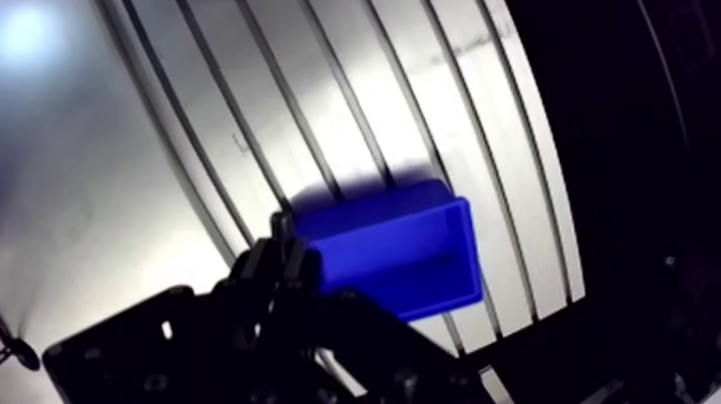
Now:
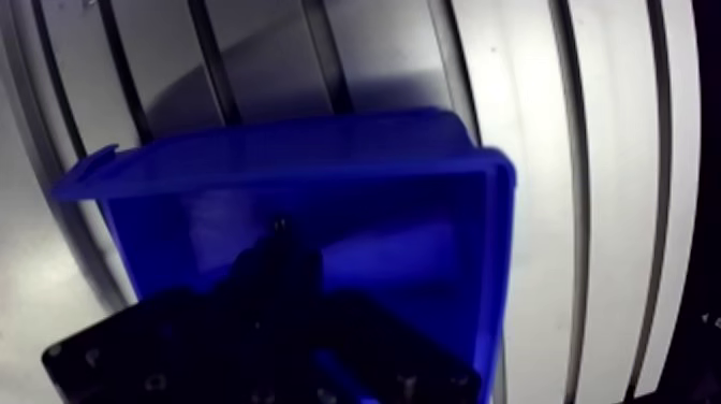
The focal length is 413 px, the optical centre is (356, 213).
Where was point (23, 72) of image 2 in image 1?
[190, 186]
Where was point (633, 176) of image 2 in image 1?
[528, 188]
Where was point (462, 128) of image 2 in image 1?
[444, 187]
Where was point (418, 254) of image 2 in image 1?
[435, 245]
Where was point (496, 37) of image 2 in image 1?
[453, 143]
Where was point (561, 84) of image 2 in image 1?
[484, 156]
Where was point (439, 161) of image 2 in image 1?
[446, 205]
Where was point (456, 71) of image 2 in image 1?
[437, 160]
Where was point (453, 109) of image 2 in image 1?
[438, 177]
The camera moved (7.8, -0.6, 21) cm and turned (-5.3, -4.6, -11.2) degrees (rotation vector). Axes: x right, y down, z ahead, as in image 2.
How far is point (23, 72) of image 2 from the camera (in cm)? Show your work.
Match in image 1: (190, 186)
Lens distortion: too large to triangulate
Estimated depth ≈ 17.3 cm
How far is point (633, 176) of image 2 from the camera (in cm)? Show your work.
Match in image 1: (528, 188)
Lens distortion: too large to triangulate
Estimated depth ≈ 16.4 cm
